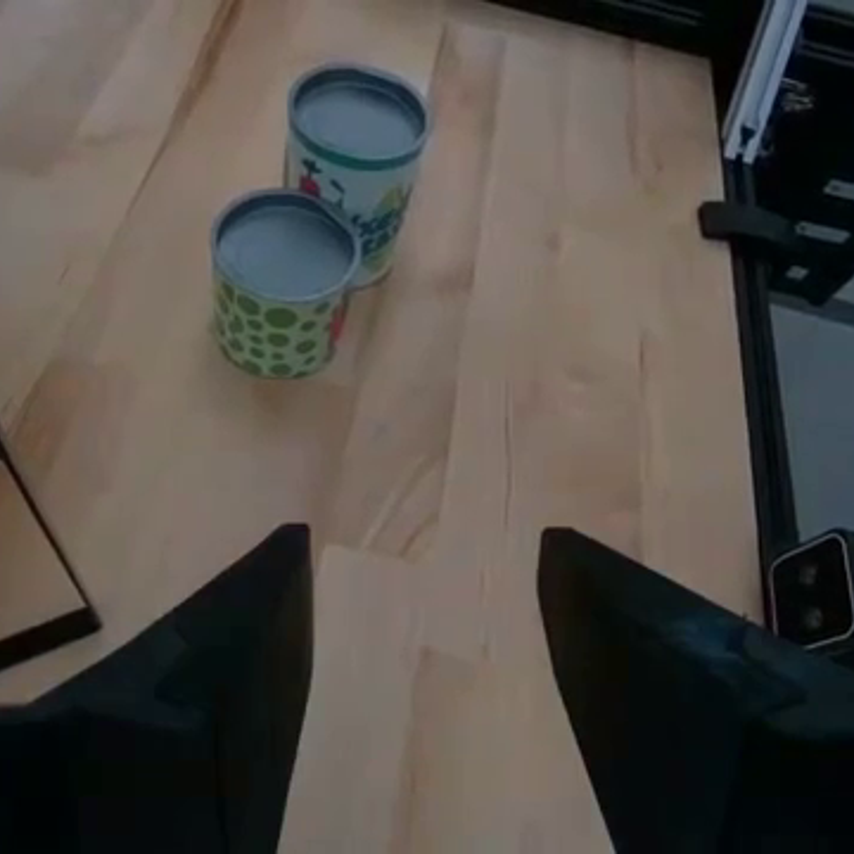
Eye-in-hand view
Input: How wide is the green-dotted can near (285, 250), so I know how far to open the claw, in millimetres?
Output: I'd say 54 mm.
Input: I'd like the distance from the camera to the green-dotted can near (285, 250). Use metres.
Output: Depth: 0.332 m.
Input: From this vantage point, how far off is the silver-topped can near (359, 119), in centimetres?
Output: Depth: 33.9 cm.
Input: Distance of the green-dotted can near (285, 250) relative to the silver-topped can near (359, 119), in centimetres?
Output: My estimate is 6.8 cm.
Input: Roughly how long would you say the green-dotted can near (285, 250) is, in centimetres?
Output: close to 8.2 cm
